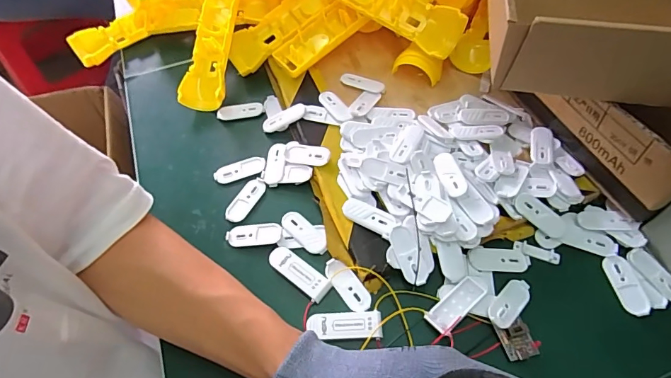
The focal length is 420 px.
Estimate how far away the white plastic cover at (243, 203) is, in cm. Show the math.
Edge pixels: (261, 180), (228, 221)
Physical size ≈ 4.9 cm
Size in the image = √((261 - 228)² + (221 - 180)²) = 53 px
Depth = focal length · physical size / size in the image = 420 · 4.9 / 53 = 38.8 cm
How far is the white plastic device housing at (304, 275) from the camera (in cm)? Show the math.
Edge pixels: (273, 250), (325, 295)
Physical size ≈ 5.7 cm
Size in the image = √((325 - 273)² + (295 - 250)²) = 69 px
Depth = focal length · physical size / size in the image = 420 · 5.7 / 69 = 34.7 cm
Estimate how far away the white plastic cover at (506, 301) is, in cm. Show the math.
Edge pixels: (527, 283), (493, 324)
Physical size ≈ 4.1 cm
Size in the image = √((527 - 493)² + (324 - 283)²) = 53 px
Depth = focal length · physical size / size in the image = 420 · 4.1 / 53 = 32.5 cm
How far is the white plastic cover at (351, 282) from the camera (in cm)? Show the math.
Edge pixels: (328, 260), (366, 310)
Physical size ≈ 5.2 cm
Size in the image = √((366 - 328)² + (310 - 260)²) = 63 px
Depth = focal length · physical size / size in the image = 420 · 5.2 / 63 = 34.7 cm
